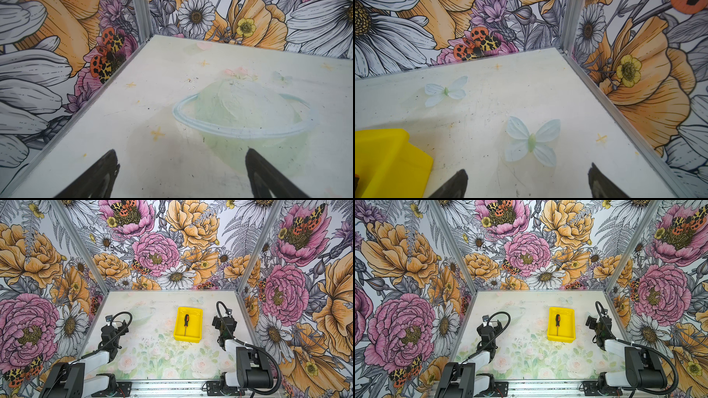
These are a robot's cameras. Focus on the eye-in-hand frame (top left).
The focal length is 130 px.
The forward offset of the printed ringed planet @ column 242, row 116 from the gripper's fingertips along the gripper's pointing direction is 14 centimetres.
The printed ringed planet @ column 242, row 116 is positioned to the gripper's right.
